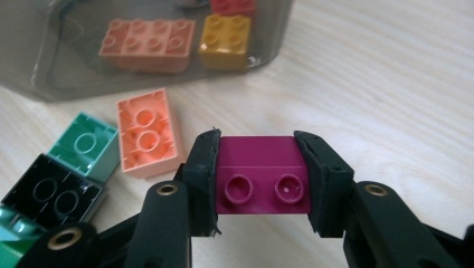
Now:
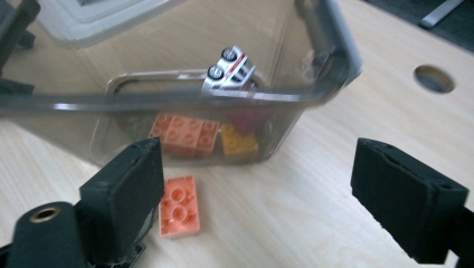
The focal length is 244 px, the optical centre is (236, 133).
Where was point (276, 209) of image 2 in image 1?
[286, 126]
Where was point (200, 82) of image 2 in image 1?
out of view
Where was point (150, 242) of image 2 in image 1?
[117, 185]
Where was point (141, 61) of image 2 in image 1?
out of view
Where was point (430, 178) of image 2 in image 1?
on the gripper
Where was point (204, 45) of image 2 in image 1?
out of view
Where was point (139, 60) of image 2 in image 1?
out of view
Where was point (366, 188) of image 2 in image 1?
on the gripper
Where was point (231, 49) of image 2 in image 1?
out of view
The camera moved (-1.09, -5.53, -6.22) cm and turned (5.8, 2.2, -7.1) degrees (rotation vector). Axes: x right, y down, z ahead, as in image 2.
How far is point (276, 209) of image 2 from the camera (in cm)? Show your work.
In image 1: (286, 126)
Lens distortion: small
Corrected for the turn = (286, 126) rotated by (-5.8, -2.2, 7.1) degrees = (275, 156)
Parallax in y = 156 − 209 = -53 px
Pixels from centre = 156 − 133 = 23 px
Depth = (focal length × move down − pixels from centre × move ahead) ÷ parallax = (244 × (-5.53) − 23 × (-6.22)) ÷ (-53) = (-1349.32 − (-143.06)) ÷ (-53) = -1206.26 ÷ (-53) = 22.8 cm
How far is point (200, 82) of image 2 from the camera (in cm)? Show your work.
In image 1: out of view, so can't triangulate
Depth by eye ≈ 29.6 cm
